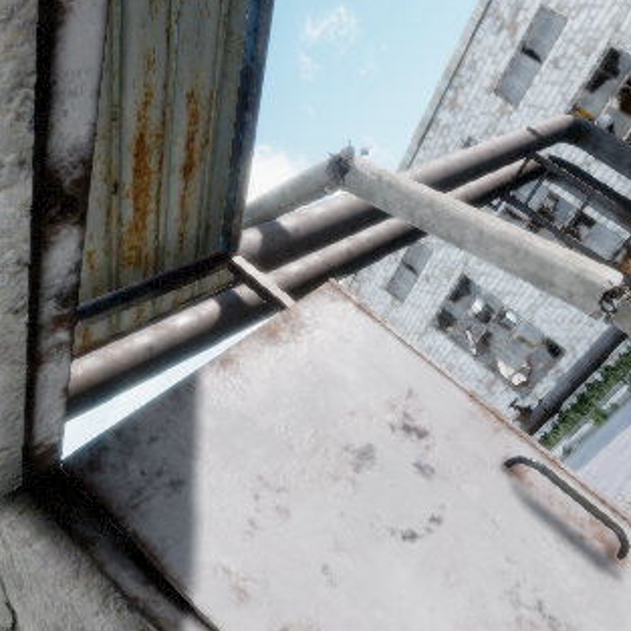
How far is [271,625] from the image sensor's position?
4.99ft

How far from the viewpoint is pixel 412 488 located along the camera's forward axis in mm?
1896

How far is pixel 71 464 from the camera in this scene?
1688 millimetres

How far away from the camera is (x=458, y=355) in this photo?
93.5 feet

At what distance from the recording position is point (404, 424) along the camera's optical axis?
2052 mm

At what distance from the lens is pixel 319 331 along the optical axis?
7.33 feet

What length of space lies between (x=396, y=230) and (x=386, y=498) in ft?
31.9

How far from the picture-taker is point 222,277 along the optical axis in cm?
335

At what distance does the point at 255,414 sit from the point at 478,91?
24.8 metres

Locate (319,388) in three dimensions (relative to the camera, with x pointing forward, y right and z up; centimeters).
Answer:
(207, 1, -25)

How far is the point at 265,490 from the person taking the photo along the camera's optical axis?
1774 mm

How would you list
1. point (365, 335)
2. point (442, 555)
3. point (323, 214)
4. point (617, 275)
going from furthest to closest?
point (323, 214) → point (617, 275) → point (365, 335) → point (442, 555)

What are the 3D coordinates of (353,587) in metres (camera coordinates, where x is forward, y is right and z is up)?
(1.64, 0.10, -0.73)

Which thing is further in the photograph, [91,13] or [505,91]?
[505,91]

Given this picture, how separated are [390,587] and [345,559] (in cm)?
14

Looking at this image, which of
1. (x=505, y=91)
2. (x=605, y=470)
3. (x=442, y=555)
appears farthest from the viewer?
(x=505, y=91)

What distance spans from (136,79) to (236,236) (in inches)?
36.4

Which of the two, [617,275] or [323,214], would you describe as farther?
[323,214]

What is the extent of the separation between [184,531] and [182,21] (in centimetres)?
180

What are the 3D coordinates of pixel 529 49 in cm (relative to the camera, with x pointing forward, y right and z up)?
(2954, 878, 1076)

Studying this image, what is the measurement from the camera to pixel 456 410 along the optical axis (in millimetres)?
2141

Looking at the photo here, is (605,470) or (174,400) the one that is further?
(605,470)

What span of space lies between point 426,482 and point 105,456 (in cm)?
95
